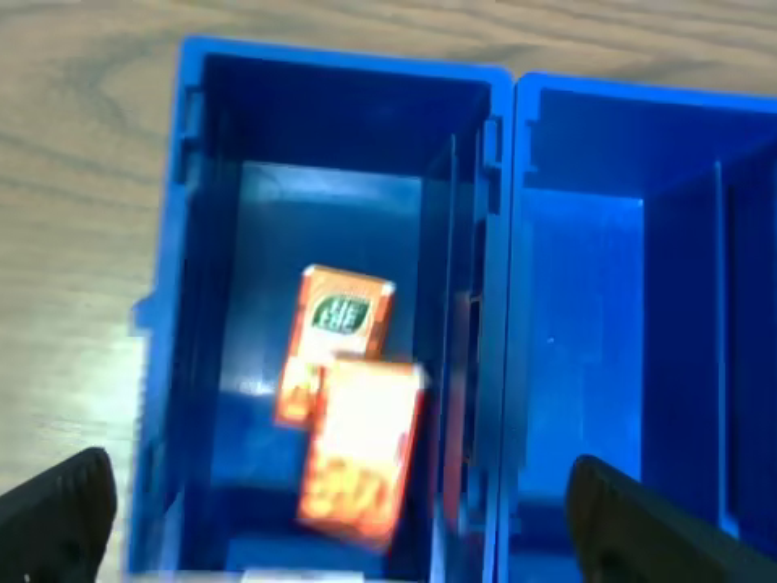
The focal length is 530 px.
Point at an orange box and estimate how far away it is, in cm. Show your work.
Pixel: (369, 395)
Opposite edges: (344, 536), (376, 362)
Size in pixels = √((376 - 344)² + (536 - 362)²) = 177 px
True size ≈ 6.3 cm
Distance = focal length · true size / size in pixels = 530 · 6.3 / 177 = 18.9 cm
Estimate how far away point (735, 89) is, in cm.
25.1
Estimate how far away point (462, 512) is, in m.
0.15
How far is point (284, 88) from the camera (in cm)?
17.0
